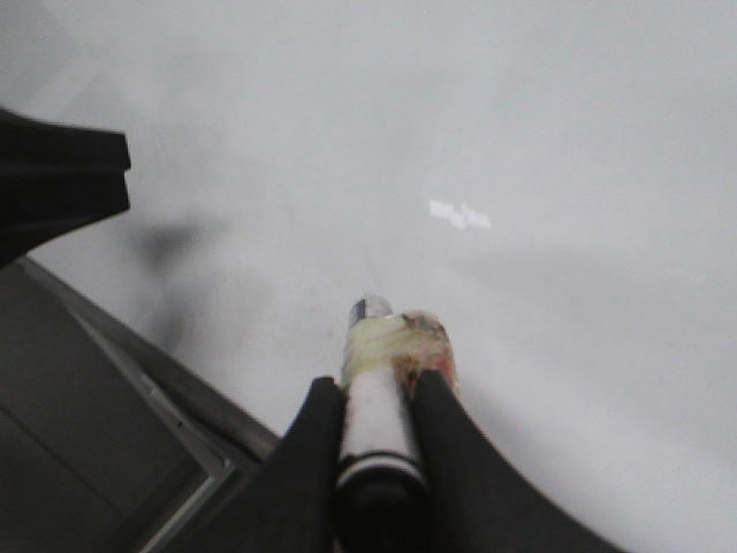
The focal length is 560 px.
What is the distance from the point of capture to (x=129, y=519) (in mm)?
1254

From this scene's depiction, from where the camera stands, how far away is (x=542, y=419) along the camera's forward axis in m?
0.246

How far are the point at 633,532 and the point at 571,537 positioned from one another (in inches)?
7.68

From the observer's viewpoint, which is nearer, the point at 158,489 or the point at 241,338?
the point at 241,338

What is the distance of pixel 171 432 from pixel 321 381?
4.137 feet

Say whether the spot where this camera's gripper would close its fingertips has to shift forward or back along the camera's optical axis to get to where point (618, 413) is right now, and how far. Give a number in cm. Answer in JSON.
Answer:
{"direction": "forward", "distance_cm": 10.8}

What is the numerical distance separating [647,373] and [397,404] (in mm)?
157

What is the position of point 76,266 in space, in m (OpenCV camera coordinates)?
(-0.294, 0.002, 0.564)

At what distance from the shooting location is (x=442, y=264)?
279mm

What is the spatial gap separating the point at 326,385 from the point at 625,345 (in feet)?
0.522

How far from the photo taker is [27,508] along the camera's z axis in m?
1.081

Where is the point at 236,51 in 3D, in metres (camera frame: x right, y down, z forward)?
(-0.094, -0.147, 0.390)

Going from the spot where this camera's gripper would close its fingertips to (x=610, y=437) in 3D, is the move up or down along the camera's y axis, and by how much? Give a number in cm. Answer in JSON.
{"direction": "down", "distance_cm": 3.7}

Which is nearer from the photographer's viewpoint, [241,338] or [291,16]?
[291,16]

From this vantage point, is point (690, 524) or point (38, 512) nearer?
point (690, 524)

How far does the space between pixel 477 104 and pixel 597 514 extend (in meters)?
0.185

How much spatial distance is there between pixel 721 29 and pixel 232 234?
302mm

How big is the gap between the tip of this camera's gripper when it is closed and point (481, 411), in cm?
16.1

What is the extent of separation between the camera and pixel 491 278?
10.28 inches

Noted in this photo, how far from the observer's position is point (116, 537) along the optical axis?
4.098 ft

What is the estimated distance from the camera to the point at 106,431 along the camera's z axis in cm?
113.2

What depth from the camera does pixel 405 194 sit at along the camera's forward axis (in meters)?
0.293

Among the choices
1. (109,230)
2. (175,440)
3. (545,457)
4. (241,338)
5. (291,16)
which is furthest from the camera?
(175,440)

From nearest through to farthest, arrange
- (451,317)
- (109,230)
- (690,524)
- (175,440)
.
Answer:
(690,524) < (451,317) < (109,230) < (175,440)

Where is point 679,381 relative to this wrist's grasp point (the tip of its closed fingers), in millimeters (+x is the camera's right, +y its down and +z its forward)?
(113, 12, 93)

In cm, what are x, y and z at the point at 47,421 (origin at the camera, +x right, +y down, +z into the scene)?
(-59.5, 28.6, 104.0)

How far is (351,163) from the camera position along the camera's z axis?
318mm
